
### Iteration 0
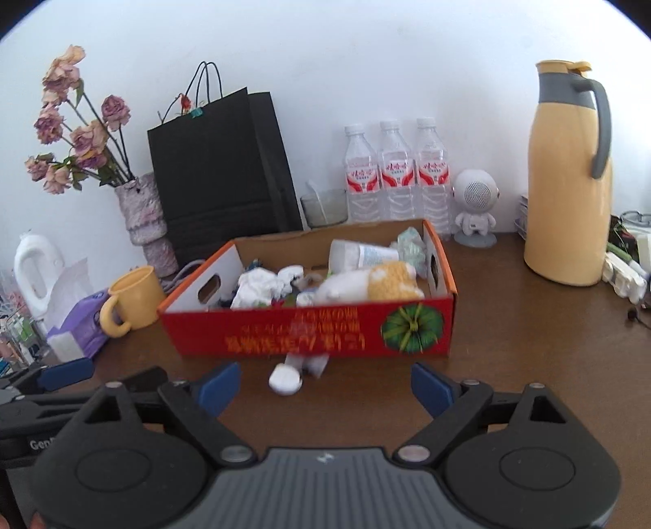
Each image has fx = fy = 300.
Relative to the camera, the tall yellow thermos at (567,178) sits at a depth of 273 mm.

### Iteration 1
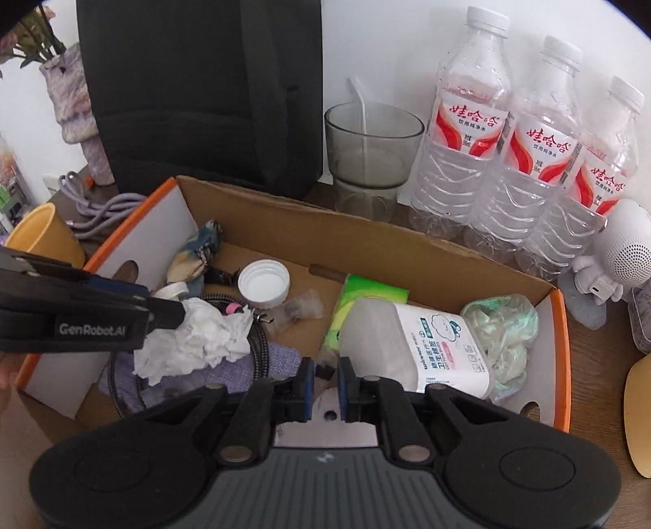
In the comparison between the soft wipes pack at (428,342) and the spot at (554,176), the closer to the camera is the soft wipes pack at (428,342).

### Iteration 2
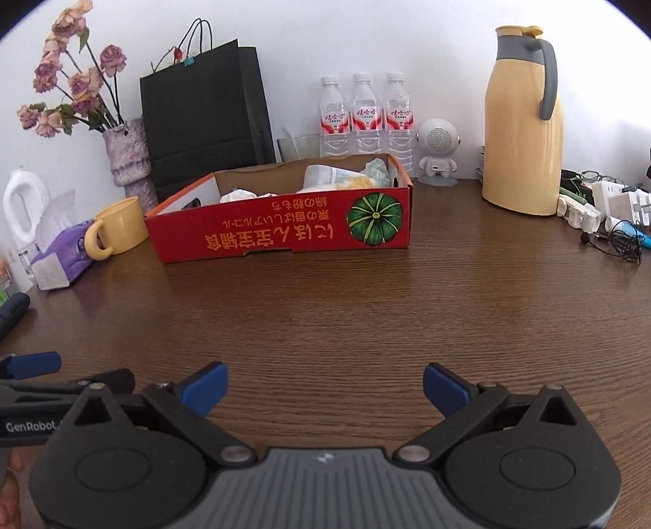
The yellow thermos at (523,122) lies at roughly 318 mm from the camera.
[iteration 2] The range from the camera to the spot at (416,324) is 226 mm.
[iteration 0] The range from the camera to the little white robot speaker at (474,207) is 461 mm.
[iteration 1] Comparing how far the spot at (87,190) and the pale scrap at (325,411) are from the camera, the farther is the spot at (87,190).
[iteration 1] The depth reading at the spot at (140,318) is 117 mm.
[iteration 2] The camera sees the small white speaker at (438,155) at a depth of 512 mm.
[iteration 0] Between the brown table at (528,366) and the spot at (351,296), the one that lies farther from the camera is the spot at (351,296).
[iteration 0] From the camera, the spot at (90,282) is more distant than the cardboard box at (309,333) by 148 mm.
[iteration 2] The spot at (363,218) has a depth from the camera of 310 mm.
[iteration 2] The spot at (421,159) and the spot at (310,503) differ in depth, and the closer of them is the spot at (310,503).
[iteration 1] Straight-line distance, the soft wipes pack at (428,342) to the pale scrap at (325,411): 65 mm.
